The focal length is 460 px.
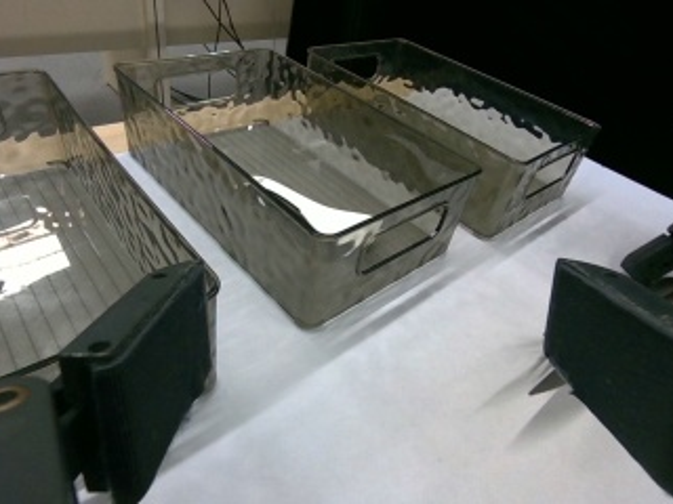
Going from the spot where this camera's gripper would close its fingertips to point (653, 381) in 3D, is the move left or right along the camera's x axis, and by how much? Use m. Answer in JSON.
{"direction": "right", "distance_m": 0.040}

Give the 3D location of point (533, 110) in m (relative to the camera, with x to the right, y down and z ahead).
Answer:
(0.201, -0.145, 0.462)

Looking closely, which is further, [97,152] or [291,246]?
[97,152]

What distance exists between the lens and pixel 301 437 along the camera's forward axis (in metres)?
0.230

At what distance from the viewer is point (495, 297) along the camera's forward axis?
13.09 inches

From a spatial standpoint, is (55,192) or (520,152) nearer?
(55,192)

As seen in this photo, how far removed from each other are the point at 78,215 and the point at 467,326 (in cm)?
28.5

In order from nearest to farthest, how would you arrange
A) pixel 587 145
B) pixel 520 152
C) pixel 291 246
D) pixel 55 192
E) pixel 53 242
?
pixel 291 246 < pixel 53 242 < pixel 55 192 < pixel 587 145 < pixel 520 152

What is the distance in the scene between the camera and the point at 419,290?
1.069ft

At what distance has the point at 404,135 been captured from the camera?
0.359m

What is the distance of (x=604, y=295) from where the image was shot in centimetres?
8.1

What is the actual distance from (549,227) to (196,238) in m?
0.310

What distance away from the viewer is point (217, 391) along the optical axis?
0.796 ft

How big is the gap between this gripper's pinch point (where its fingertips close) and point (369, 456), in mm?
148

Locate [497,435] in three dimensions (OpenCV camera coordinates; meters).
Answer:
(0.088, 0.100, 0.246)

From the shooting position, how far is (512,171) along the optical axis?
34.4 centimetres

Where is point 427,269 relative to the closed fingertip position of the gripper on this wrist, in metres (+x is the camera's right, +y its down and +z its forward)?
(0.059, 0.006, 0.233)

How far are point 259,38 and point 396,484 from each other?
172.6 centimetres

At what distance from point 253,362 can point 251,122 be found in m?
0.298

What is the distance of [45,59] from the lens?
4.326 ft

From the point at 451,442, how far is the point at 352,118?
27.2 centimetres

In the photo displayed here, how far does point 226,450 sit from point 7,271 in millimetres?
181

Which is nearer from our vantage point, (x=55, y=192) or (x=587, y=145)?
(x=55, y=192)

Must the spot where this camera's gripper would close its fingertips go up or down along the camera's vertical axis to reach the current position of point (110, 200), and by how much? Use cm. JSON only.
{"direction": "up", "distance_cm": 4.1}

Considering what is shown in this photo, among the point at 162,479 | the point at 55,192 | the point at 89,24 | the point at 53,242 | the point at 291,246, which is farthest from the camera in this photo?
the point at 89,24

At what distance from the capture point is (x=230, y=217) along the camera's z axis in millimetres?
301

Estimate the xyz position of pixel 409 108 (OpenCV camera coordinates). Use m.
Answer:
(0.063, -0.126, 0.396)
